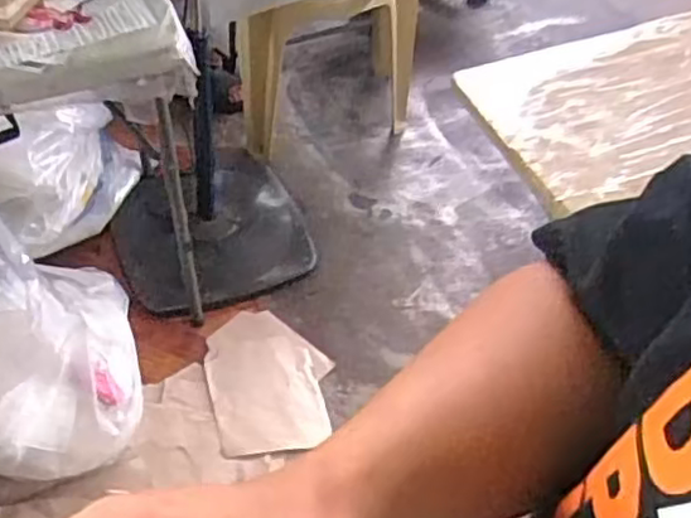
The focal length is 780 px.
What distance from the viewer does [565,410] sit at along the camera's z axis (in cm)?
34.1

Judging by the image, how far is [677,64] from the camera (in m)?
0.979

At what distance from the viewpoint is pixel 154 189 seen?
1.901m

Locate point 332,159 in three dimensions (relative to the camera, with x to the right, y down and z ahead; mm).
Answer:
(-46, -271, 2138)

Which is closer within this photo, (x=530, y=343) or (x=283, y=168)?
(x=530, y=343)

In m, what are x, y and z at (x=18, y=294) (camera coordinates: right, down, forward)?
(-0.561, 0.062, 1.253)

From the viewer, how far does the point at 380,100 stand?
7.577ft

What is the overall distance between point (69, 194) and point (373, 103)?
3.408 ft

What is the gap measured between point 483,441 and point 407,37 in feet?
6.763

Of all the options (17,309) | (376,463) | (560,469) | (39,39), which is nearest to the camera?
(376,463)

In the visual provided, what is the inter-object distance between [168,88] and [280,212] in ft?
3.197

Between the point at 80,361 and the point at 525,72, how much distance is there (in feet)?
2.669

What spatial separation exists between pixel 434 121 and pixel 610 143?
55.63 inches

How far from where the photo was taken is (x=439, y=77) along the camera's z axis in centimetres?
233.5

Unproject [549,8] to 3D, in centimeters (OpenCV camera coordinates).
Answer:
(65.4, -84.2, 277.2)

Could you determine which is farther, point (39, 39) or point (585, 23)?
point (585, 23)

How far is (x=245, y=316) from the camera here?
5.719ft

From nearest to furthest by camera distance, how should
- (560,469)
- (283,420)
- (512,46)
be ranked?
(560,469)
(283,420)
(512,46)

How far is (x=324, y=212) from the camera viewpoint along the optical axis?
1996 millimetres

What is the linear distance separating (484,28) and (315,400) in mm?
1536

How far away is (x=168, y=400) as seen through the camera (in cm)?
153.5

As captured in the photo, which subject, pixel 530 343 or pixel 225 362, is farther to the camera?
pixel 225 362

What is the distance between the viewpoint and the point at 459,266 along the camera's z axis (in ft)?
6.276
